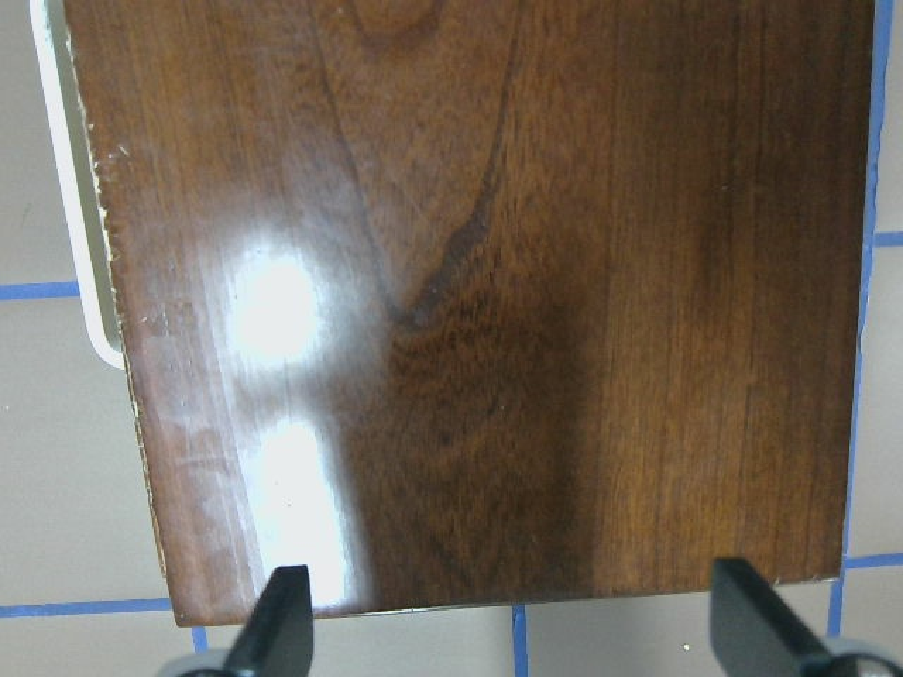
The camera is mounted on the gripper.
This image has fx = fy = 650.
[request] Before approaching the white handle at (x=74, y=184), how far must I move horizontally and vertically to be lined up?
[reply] left by 6.8 inches, then up by 4.3 inches
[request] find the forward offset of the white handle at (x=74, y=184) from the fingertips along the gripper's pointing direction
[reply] 4.9 inches
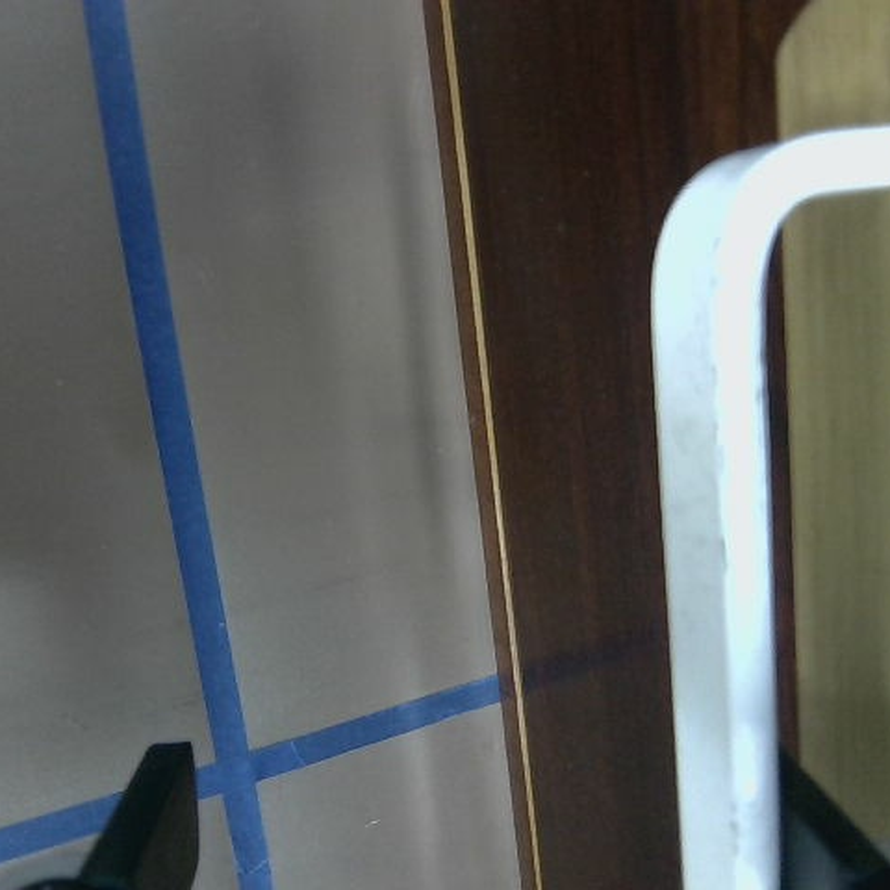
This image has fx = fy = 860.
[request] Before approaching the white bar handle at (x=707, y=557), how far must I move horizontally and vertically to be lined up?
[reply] right by 1.2 inches, then up by 1.9 inches
